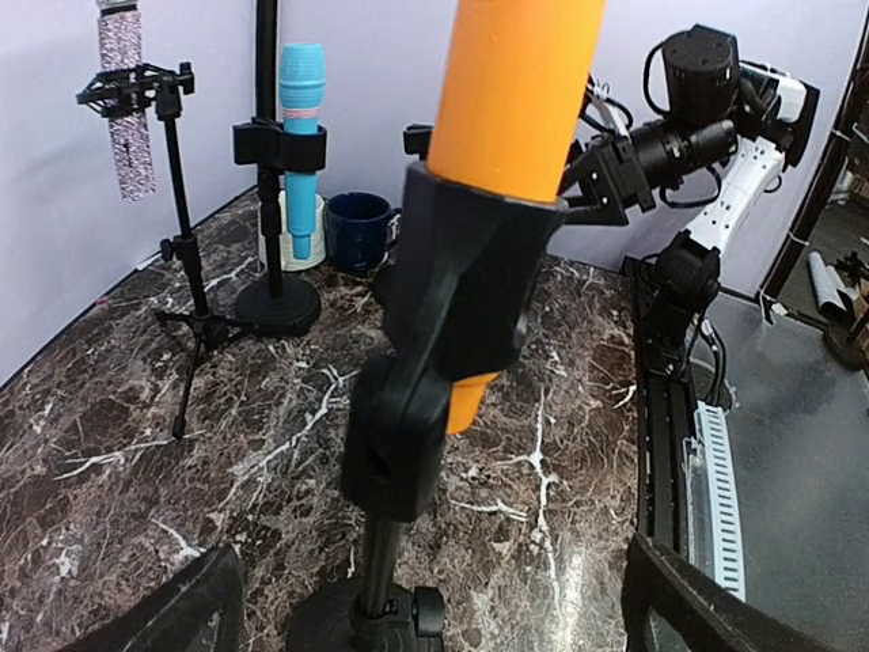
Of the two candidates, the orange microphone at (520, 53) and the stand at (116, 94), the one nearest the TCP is the orange microphone.
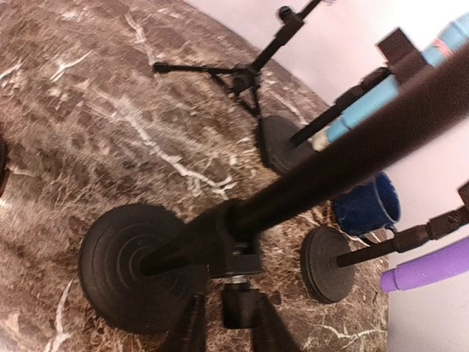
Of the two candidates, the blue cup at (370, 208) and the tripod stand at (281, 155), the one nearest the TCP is the tripod stand.
